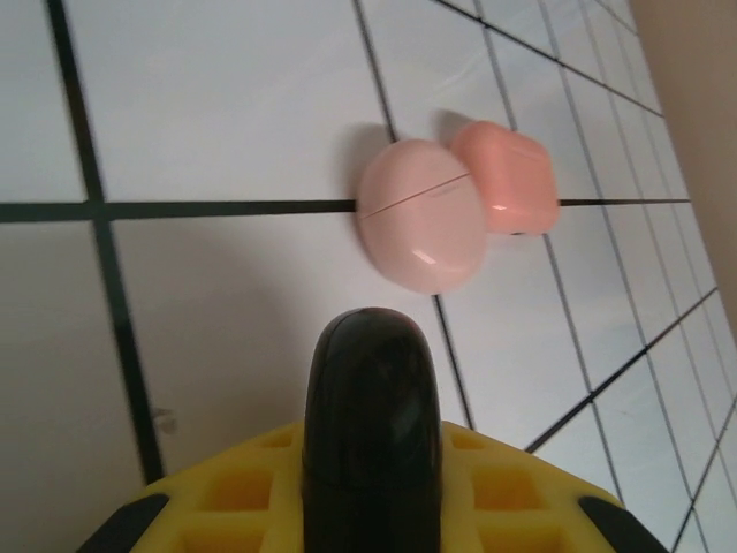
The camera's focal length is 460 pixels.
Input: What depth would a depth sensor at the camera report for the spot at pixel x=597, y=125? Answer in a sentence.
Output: The spot at pixel x=597, y=125 appears at a camera distance of 33.5 cm.
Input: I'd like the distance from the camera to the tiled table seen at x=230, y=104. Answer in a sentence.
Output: Measured from the camera, the tiled table seen at x=230, y=104 is 12.0 cm away.
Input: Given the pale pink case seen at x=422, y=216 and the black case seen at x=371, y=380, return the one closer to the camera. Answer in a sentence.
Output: Checking the pale pink case seen at x=422, y=216 against the black case seen at x=371, y=380, the one with less depth is the black case.
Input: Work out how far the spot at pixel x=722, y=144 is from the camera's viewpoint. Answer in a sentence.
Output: The photo places the spot at pixel x=722, y=144 at a depth of 53.5 cm.
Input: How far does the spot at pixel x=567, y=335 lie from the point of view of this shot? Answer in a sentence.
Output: The photo places the spot at pixel x=567, y=335 at a depth of 22.0 cm.
